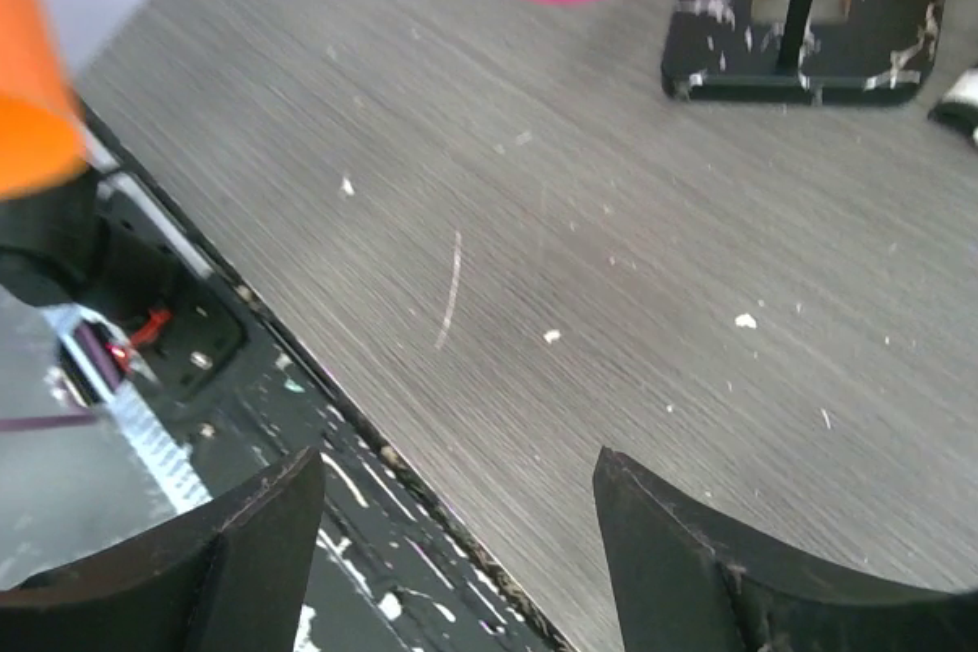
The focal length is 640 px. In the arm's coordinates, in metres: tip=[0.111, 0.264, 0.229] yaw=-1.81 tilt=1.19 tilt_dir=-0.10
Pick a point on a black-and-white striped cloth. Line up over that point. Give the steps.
Black-and-white striped cloth: pixel (964, 109)
Going straight down, the gripper lands at: (588, 530)
Error right in the image: about 0.208 m
Error up in the image: about 0.207 m
Image right, in the arm's axes = (cos(yaw), sin(yaw)) = (cos(-1.81), sin(-1.81)) = (-0.237, -0.972)
Image up, in the arm's axes = (-sin(yaw), cos(yaw)) = (0.972, -0.237)
Move = error right * image right + error up * image up = 0.208 * (-0.237, -0.972) + 0.207 * (0.972, -0.237) = (0.152, -0.251) m
New position = tip + move = (0.111, 0.264) + (0.152, -0.251) = (0.263, 0.013) m
Length of the move = sqrt(0.152^2 + (-0.251)^2) = 0.293 m
Lined up to begin with (within 0.02 m)? 0.293 >= 0.02, so no
